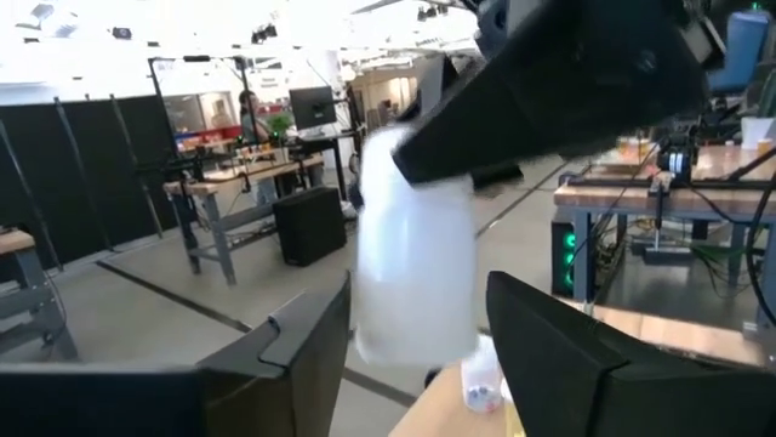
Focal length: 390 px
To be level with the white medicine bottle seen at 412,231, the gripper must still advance 25 mm.
